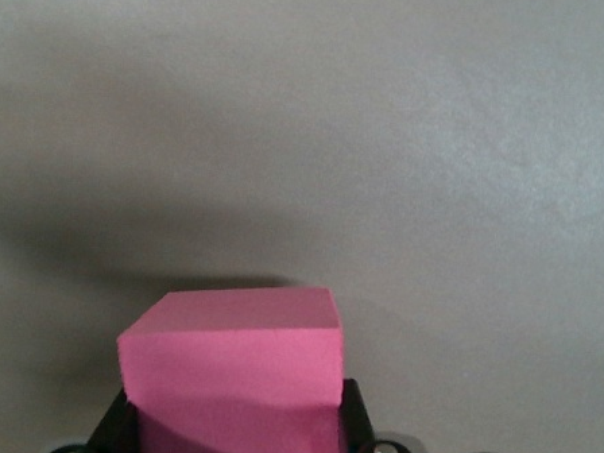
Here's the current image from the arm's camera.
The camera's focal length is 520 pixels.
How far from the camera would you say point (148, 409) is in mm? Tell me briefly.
Around 139 mm.

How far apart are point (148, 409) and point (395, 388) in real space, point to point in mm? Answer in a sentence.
It comes to 120 mm.

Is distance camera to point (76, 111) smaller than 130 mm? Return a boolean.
False

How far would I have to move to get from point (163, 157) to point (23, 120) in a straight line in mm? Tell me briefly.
~68 mm

